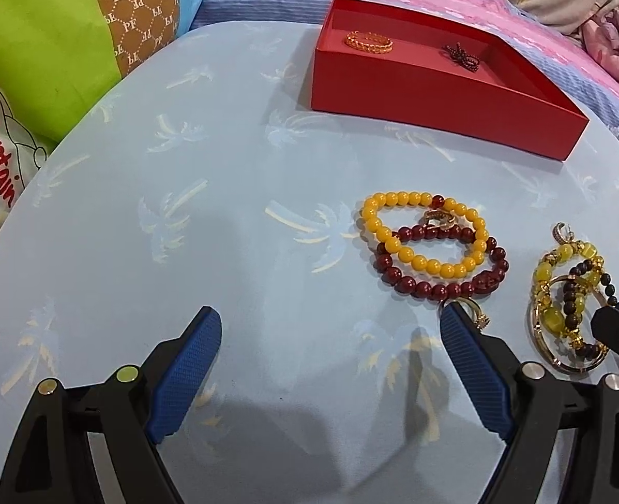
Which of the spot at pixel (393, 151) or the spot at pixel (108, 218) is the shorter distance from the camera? spot at pixel (108, 218)
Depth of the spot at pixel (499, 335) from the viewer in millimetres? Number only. 129
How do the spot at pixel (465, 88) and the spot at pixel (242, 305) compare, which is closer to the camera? spot at pixel (242, 305)
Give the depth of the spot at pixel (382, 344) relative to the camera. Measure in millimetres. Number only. 126
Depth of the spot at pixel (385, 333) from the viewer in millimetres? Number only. 129
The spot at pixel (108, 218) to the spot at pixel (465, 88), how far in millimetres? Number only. 243
